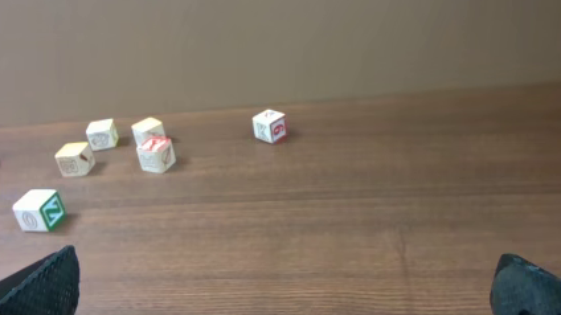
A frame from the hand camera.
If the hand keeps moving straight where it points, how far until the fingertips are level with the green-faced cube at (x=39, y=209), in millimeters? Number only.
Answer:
259
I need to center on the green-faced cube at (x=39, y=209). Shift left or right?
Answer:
left
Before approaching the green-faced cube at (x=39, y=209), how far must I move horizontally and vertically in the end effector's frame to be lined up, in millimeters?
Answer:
237 to the left, 178 down
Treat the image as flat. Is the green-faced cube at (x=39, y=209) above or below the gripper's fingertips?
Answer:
above
